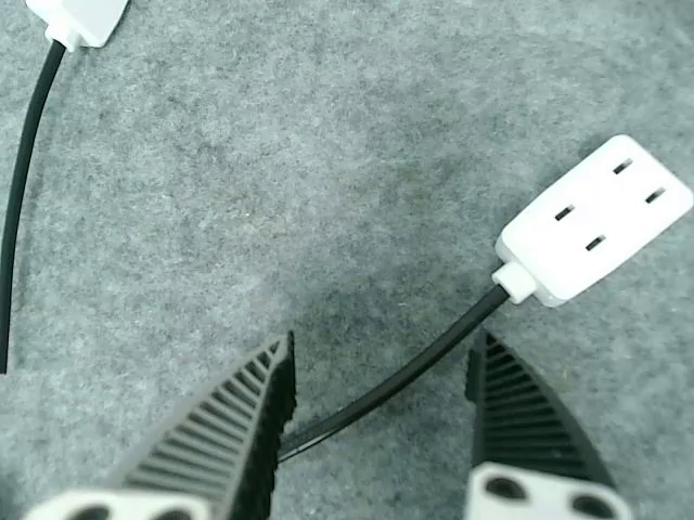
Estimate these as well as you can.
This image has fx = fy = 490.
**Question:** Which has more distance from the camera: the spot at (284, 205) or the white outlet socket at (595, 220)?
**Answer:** Farther: the spot at (284, 205)

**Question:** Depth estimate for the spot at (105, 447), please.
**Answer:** I'd say 16.9 centimeters.

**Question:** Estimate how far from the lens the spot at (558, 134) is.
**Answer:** Around 17.4 centimeters.

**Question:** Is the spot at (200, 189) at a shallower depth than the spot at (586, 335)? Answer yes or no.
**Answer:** No

